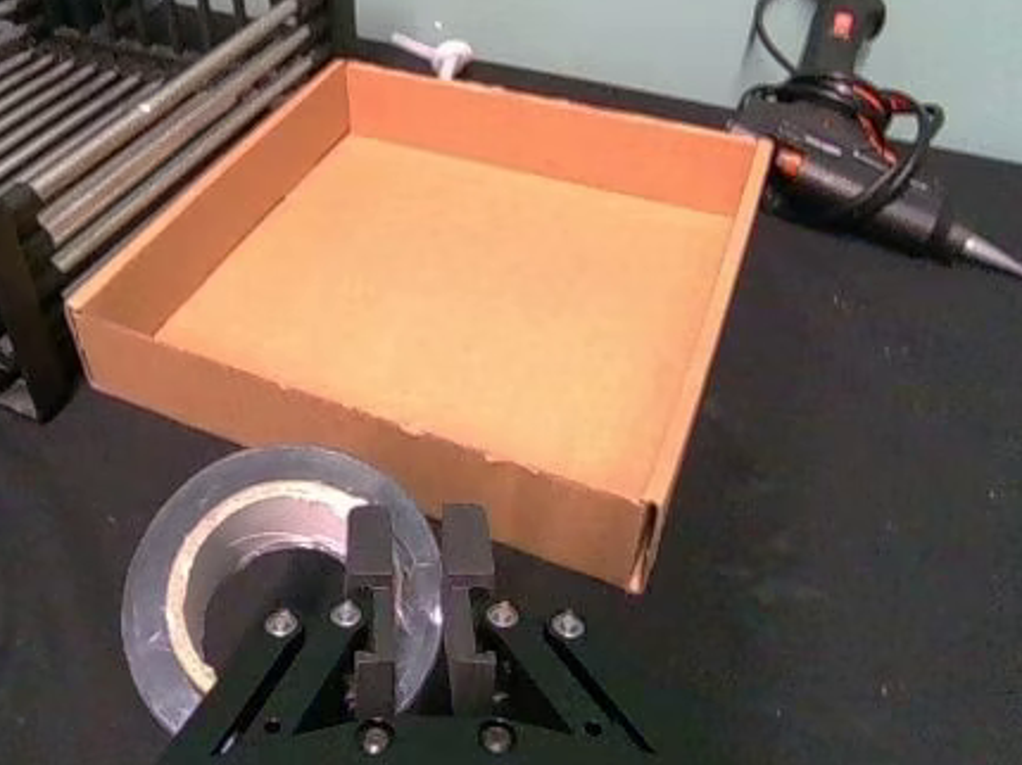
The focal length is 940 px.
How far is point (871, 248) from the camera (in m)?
0.378
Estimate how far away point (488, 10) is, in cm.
52.6
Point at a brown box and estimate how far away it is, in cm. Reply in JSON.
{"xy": [450, 281], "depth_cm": 37.2}
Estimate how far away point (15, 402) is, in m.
0.328
